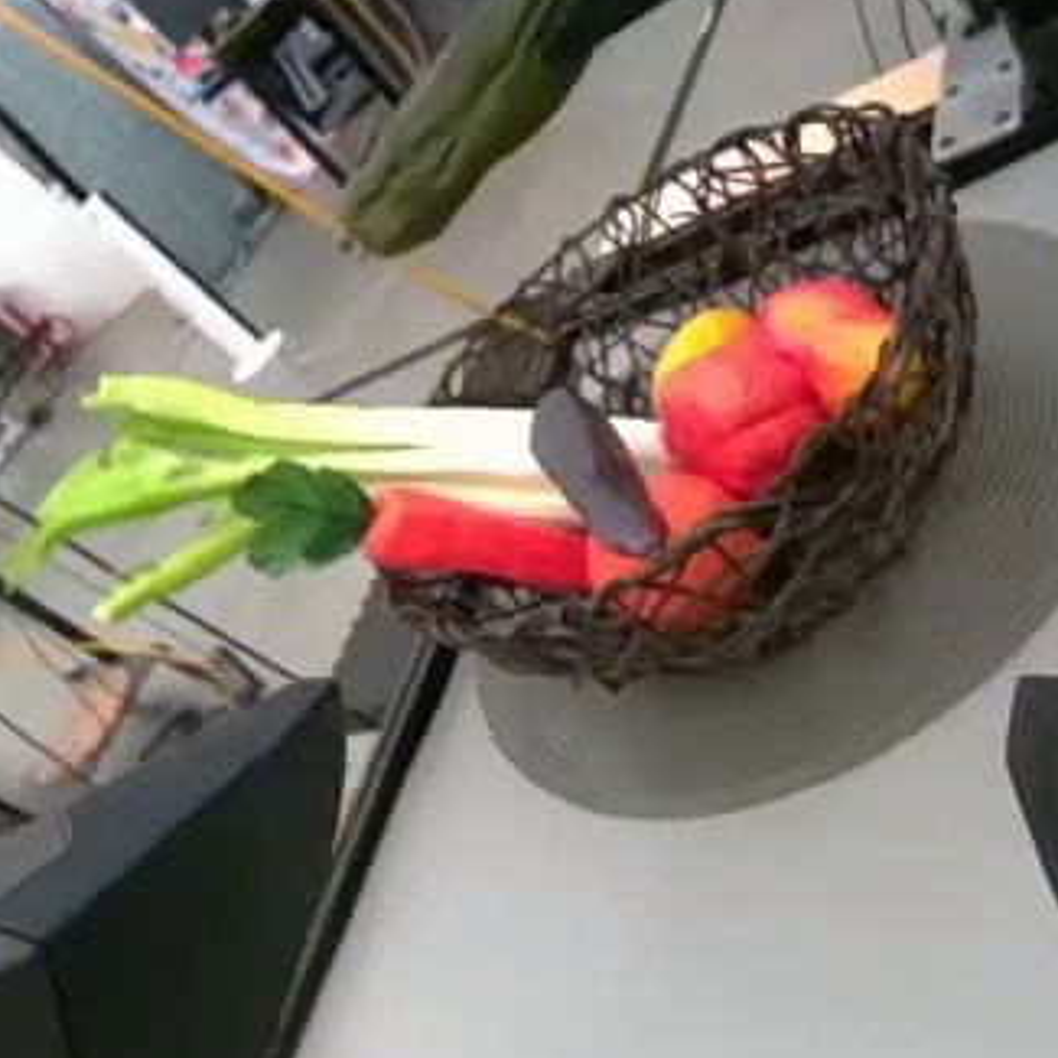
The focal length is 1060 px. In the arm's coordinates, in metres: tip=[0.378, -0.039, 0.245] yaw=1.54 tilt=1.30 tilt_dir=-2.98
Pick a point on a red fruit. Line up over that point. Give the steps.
Red fruit: at (737, 408)
Going straight down, the gripper lands: below the image
Error right in the image ≈ -0.040 m
Error up in the image ≈ 0.322 m
Image right, in the arm's axes = (cos(yaw), sin(yaw)) = (cos(1.54), sin(1.54)) = (0.031, 1.000)
Image up, in the arm's axes = (-sin(yaw), cos(yaw)) = (-1.000, 0.031)
Move = error right × image right + error up × image up = -0.040 × (0.031, 1.000) + 0.322 × (-1.000, 0.031) = (-0.323, -0.030) m
Target = tip + move = (0.378, -0.039) + (-0.323, -0.030) = (0.055, -0.069) m
Distance to move = √((-0.323)² + (-0.030)²) = 0.324 m
Lined up before the move (within 0.02 m)? 0.324 ≥ 0.02, so no
